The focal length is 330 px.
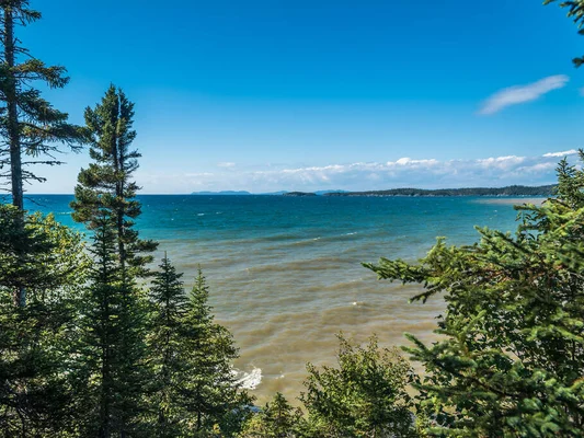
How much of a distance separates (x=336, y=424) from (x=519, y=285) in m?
7.01

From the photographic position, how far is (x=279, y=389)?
16.2 m

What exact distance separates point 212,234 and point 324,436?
57.7 metres

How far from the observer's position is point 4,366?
5.87 m

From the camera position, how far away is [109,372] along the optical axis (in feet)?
28.5

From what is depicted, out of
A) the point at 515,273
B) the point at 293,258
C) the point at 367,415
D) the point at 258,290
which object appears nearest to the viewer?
the point at 515,273

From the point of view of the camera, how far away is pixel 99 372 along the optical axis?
29.0ft

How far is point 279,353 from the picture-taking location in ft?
64.5

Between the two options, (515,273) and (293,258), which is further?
(293,258)

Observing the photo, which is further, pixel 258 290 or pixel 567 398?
pixel 258 290

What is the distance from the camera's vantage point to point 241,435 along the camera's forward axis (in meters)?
10.6

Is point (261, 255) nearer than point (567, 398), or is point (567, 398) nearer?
point (567, 398)

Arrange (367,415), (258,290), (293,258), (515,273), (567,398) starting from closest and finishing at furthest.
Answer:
(567,398)
(515,273)
(367,415)
(258,290)
(293,258)

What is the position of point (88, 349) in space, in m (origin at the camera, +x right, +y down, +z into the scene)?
(-5.48, 3.52, 8.68)

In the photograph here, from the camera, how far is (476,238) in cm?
5482

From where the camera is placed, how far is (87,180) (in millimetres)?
18353

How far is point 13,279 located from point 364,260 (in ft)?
124

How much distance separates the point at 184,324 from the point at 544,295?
1089 centimetres

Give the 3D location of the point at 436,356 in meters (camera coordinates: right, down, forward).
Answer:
(1.67, 1.59, 3.86)

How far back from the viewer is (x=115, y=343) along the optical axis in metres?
8.65

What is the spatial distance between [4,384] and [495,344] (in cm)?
856

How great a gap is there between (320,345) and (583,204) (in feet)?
59.8

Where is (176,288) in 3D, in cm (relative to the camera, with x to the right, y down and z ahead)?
(-422, 255, 1193)
